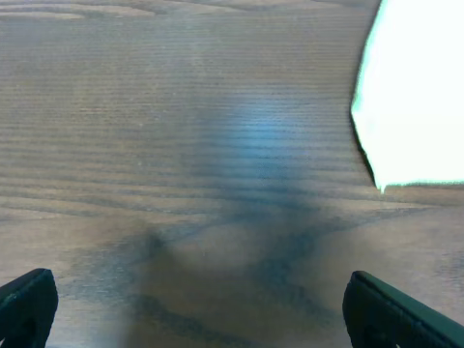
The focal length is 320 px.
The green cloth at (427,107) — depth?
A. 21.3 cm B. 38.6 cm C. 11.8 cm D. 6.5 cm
A. 21.3 cm
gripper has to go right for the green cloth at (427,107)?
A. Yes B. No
A. Yes
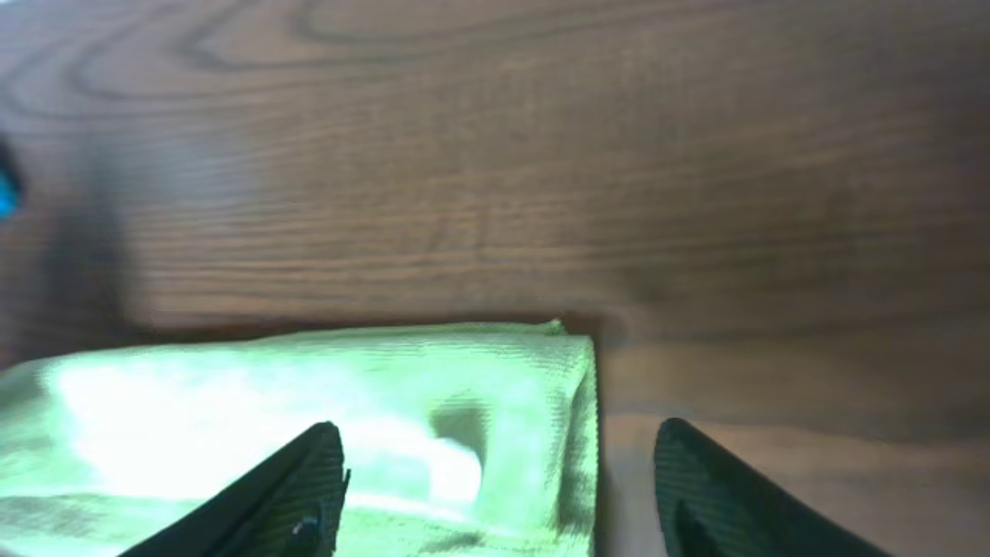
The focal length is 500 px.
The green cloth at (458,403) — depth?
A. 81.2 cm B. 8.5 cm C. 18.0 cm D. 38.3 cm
C. 18.0 cm
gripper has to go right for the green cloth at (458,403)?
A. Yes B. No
B. No
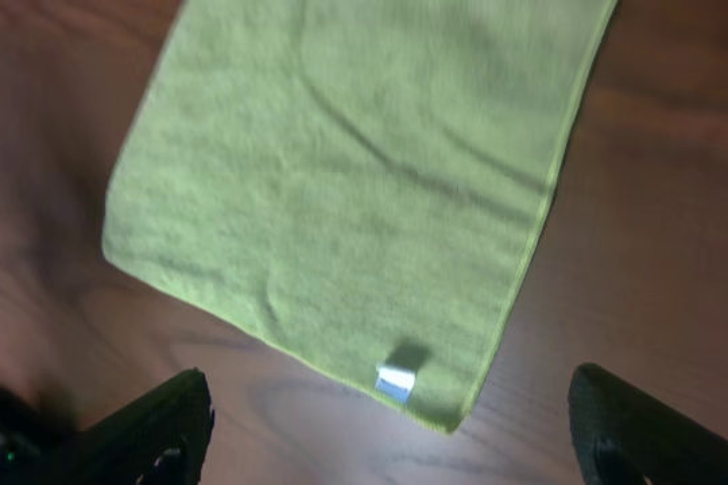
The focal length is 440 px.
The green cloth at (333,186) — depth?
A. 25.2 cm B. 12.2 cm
A. 25.2 cm
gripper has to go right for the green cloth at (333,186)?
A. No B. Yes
A. No
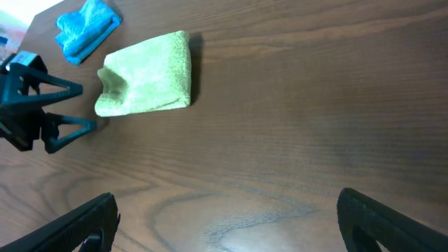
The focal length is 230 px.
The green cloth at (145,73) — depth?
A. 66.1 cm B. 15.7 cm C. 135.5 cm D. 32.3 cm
D. 32.3 cm
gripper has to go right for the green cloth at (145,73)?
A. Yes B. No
B. No
